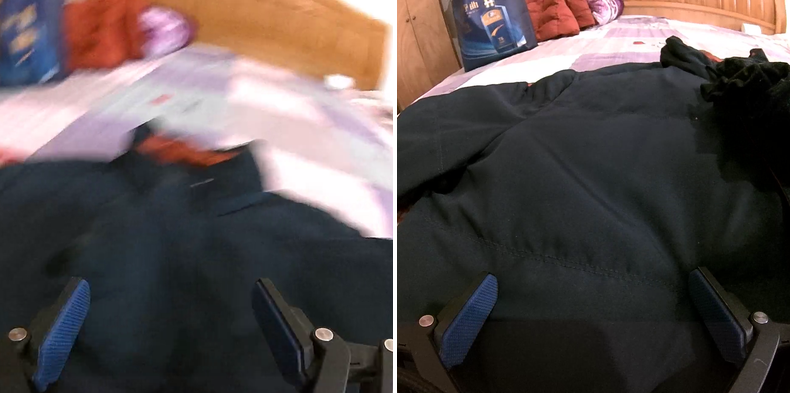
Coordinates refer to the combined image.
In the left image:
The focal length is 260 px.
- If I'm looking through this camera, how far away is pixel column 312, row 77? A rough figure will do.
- Somewhere near 1.44 m.
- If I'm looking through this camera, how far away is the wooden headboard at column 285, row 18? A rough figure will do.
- Somewhere near 1.26 m.
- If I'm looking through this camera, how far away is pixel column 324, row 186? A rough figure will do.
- Somewhere near 0.43 m.
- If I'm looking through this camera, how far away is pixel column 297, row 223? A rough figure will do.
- Somewhere near 0.28 m.
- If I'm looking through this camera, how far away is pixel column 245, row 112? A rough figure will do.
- Somewhere near 0.65 m.
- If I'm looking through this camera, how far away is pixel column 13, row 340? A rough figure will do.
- Somewhere near 0.06 m.
